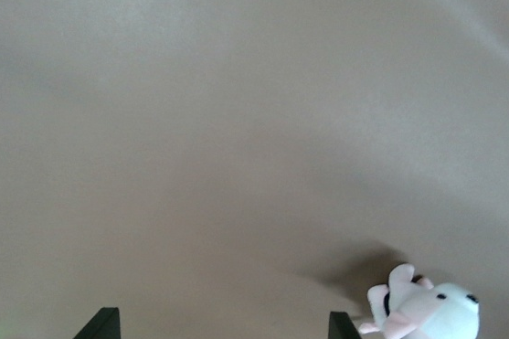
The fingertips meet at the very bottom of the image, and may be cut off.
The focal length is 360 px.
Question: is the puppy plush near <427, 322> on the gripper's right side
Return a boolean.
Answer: True

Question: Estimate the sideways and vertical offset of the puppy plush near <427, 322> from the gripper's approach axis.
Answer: Right 24.7 centimeters and down 12.5 centimeters

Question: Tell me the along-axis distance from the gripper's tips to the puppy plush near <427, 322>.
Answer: ~28.8 centimeters

